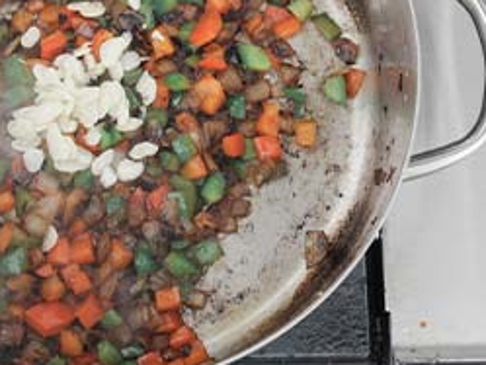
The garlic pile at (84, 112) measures 0.074 m across.
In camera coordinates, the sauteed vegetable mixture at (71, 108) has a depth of 0.894 m.
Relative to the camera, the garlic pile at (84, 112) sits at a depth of 0.895 m.
